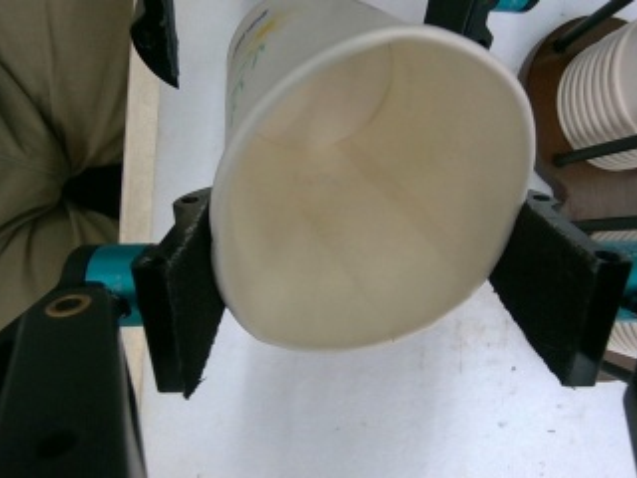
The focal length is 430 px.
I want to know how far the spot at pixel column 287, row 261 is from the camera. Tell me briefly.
I'd say 4.4 inches.
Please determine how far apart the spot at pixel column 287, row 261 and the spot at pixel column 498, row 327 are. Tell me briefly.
Around 6.9 inches, point to point.
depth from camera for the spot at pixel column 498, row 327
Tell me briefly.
It's roughly 9.5 inches from the lens.
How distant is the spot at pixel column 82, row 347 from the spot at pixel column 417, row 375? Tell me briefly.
Roughly 8.0 inches in a straight line.
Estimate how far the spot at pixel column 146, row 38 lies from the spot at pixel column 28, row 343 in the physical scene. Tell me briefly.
That's roughly 3.0 inches.
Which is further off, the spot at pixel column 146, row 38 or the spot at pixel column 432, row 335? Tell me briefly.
The spot at pixel column 432, row 335.
